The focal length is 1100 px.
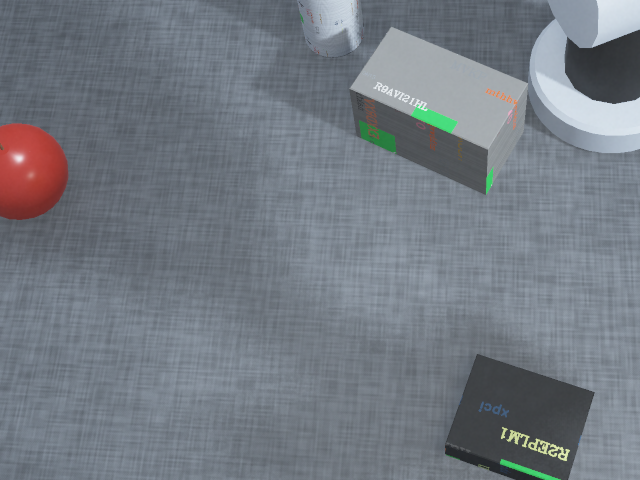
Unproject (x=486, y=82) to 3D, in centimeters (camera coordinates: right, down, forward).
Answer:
(13.0, -12.3, 85.5)

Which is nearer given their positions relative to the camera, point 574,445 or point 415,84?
point 574,445

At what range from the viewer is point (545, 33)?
91.5cm

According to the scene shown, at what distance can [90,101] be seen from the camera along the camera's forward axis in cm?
98.0

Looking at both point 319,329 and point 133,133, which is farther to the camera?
point 133,133

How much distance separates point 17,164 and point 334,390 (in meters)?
0.309

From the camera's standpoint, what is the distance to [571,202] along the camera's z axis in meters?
0.882

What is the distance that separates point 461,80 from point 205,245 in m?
0.246

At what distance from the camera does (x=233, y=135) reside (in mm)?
947

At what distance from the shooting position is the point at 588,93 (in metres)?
0.878

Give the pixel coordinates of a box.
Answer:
(518, 422)

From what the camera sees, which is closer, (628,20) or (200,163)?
(628,20)

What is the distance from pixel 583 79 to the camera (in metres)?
0.869

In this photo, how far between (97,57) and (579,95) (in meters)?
0.431

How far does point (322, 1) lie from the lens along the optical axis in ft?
2.940

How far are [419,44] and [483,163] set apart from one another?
111 mm

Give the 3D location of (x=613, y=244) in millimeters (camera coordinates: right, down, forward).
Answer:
(230, 4, 862)

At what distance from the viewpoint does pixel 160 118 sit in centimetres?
96.3
